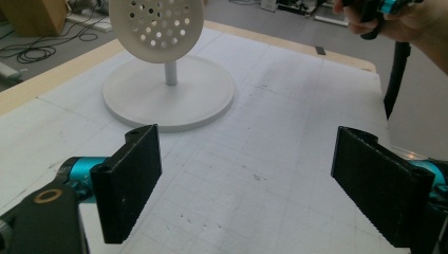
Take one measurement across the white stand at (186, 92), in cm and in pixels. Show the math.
Actual size ≈ 19.8 cm
Opposite edges: (105, 98), (234, 90)
Size in pixels = √((234 − 105)² + (98 − 90)²) = 129 px
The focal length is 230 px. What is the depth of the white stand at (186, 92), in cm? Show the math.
Depth = focal length × actual size / size in pixels = 230 × 19.8 / 129 = 35.3 cm
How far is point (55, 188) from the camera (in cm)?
6.2
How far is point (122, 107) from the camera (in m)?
0.324
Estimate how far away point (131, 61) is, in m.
0.415
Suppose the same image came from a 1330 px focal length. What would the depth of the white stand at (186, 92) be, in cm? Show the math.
Depth = focal length × actual size / size in pixels = 1330 × 19.8 / 129 = 204.1 cm
